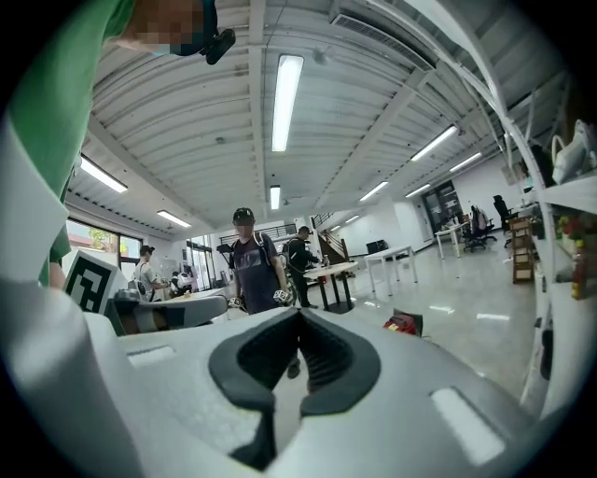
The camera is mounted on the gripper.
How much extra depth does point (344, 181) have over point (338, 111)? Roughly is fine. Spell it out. Two hundred twenty-four centimetres.
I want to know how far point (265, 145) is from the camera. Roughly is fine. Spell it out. Two hundred centimetres.
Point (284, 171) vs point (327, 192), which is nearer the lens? Point (284, 171).
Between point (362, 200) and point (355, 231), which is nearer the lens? Point (362, 200).
